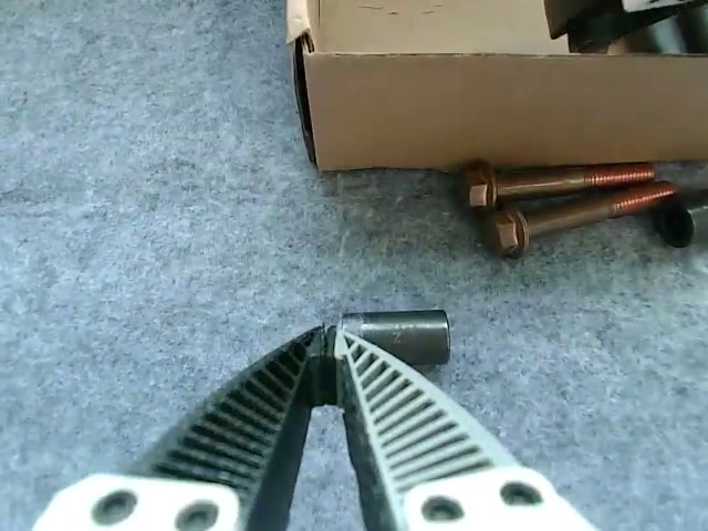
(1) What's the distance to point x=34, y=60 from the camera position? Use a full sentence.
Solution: The range from the camera to point x=34, y=60 is 21.9cm.
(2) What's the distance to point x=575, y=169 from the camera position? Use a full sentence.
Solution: The range from the camera to point x=575, y=169 is 18.5cm.
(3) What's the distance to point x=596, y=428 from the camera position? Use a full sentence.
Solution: The range from the camera to point x=596, y=428 is 15.9cm.
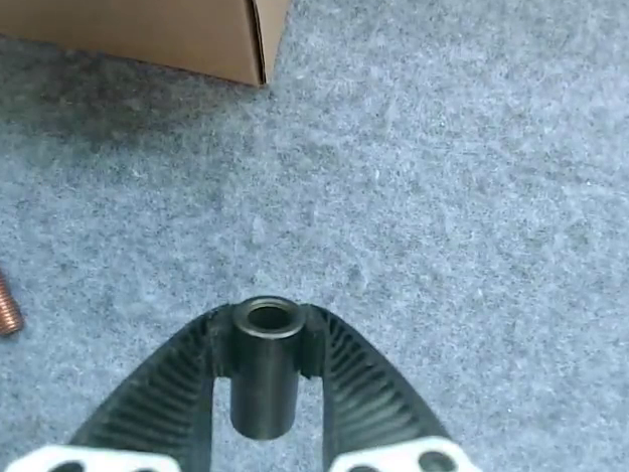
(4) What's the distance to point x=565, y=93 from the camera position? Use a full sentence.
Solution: The range from the camera to point x=565, y=93 is 18.8cm.
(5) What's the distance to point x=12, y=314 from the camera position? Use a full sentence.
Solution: The range from the camera to point x=12, y=314 is 17.3cm.
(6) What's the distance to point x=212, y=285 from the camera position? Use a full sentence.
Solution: The range from the camera to point x=212, y=285 is 18.1cm.
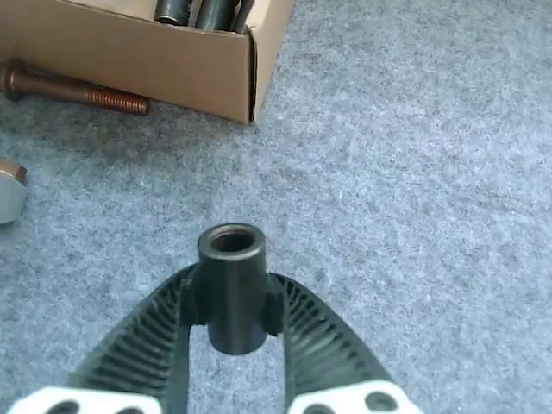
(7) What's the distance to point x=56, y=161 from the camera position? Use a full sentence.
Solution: The range from the camera to point x=56, y=161 is 19.7cm.
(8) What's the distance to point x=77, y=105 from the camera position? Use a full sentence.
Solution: The range from the camera to point x=77, y=105 is 20.7cm.
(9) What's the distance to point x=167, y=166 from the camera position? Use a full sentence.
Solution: The range from the camera to point x=167, y=166 is 19.8cm.
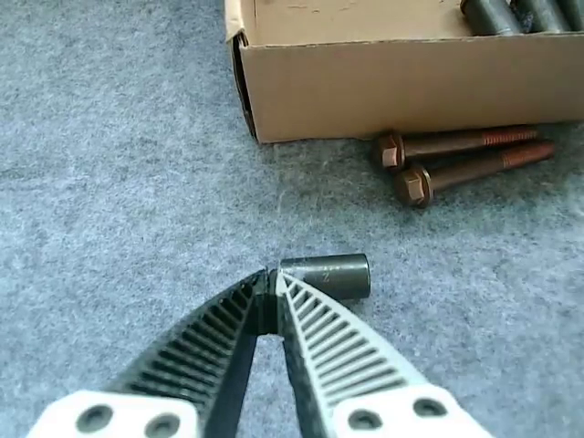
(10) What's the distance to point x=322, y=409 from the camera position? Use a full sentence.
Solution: The range from the camera to point x=322, y=409 is 7.7cm.
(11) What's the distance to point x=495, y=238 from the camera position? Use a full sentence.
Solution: The range from the camera to point x=495, y=238 is 17.4cm.
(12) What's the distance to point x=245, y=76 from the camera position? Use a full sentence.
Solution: The range from the camera to point x=245, y=76 is 14.9cm.
